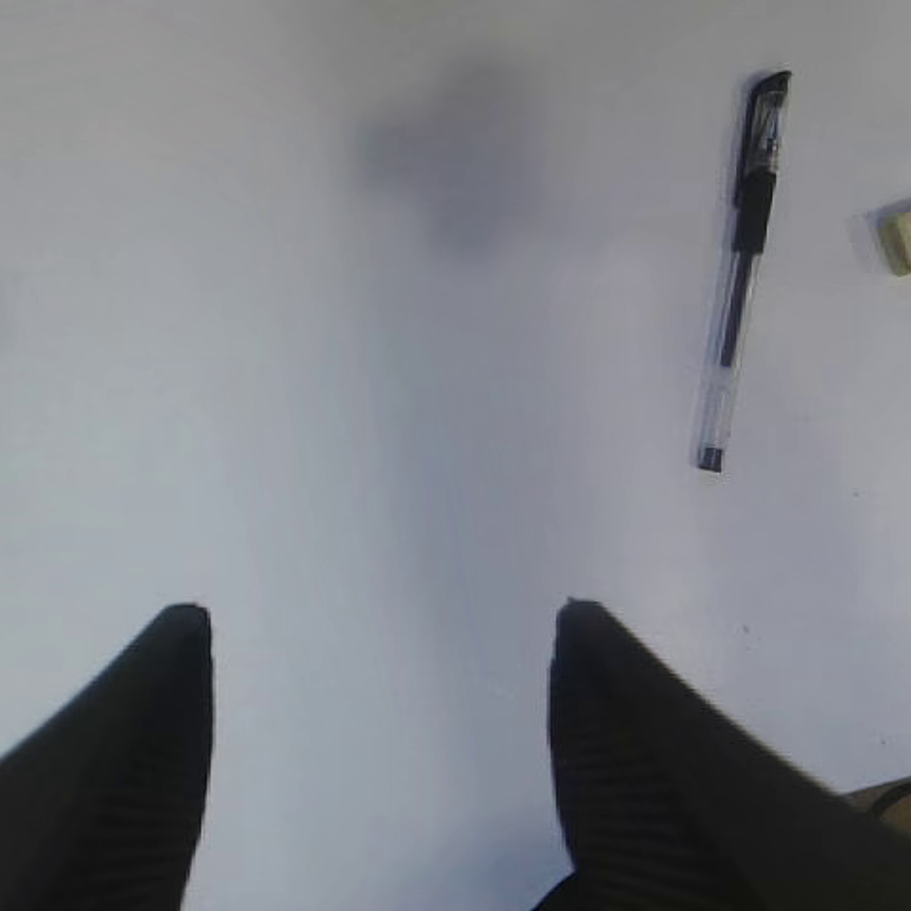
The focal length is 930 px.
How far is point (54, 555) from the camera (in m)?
0.333
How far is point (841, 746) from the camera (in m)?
0.368
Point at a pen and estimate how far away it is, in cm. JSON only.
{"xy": [769, 95], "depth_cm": 35.0}
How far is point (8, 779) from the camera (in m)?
0.080
